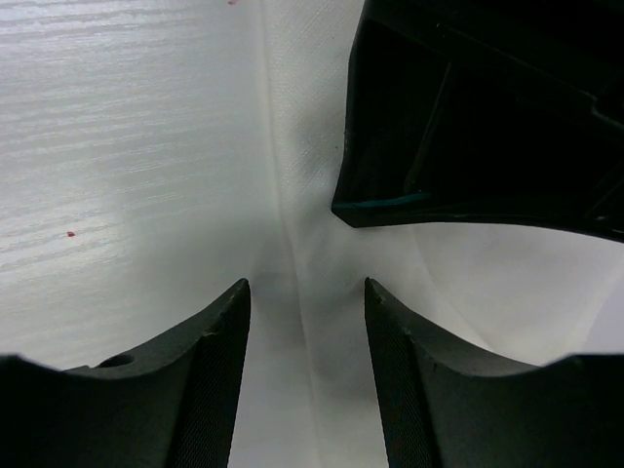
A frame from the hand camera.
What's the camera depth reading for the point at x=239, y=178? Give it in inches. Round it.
Around 6 inches

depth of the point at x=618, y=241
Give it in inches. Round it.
Around 3 inches

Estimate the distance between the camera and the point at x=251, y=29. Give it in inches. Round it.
Around 5 inches

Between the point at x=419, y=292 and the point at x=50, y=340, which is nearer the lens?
The point at x=50, y=340

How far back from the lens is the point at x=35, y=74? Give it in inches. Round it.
Around 5 inches

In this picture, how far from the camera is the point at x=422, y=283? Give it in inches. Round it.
Around 7 inches

